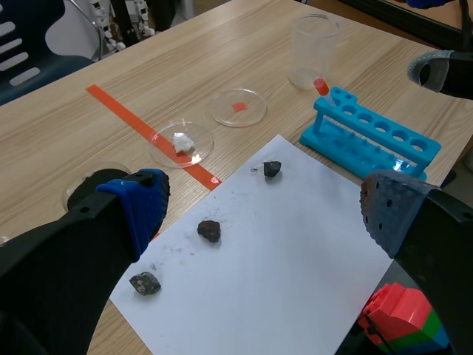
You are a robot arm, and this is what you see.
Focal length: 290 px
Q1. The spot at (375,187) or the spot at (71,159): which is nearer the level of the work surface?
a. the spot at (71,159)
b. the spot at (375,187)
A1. a

